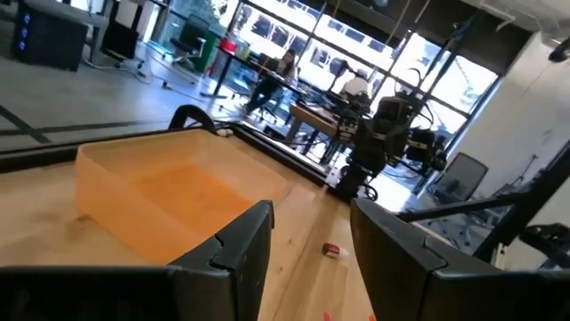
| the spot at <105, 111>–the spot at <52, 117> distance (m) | 0.5 |
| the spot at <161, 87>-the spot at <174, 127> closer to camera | spot at <174, 127> |
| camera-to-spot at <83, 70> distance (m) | 3.0 |
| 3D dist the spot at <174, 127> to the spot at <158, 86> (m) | 3.5 |
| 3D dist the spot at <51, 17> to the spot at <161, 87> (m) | 1.4 |
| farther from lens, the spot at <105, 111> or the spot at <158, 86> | spot at <158, 86> |
